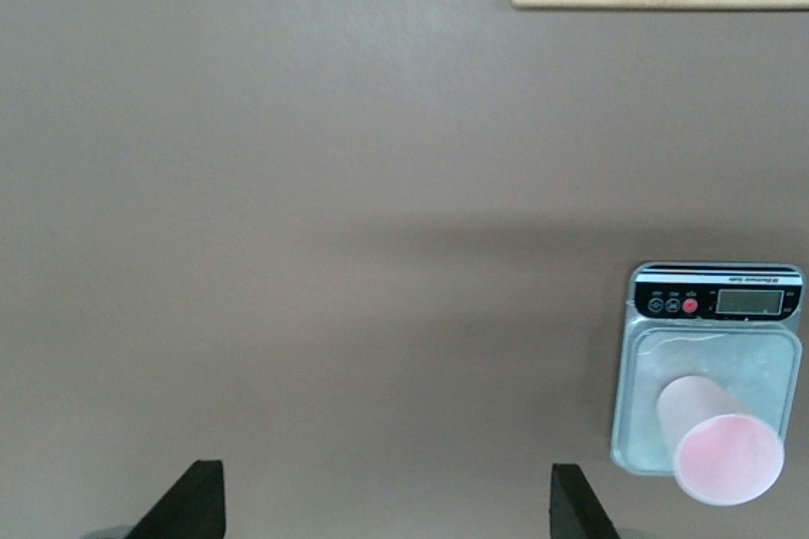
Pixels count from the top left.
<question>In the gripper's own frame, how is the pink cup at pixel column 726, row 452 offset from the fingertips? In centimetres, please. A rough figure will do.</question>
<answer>23 centimetres to the right, 9 centimetres down and 23 centimetres forward</answer>
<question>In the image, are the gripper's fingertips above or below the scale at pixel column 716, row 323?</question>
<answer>below</answer>
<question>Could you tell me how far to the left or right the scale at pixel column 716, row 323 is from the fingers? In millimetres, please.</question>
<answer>259 millimetres to the right</answer>
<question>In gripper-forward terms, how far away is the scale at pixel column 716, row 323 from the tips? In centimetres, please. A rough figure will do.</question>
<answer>about 31 centimetres</answer>
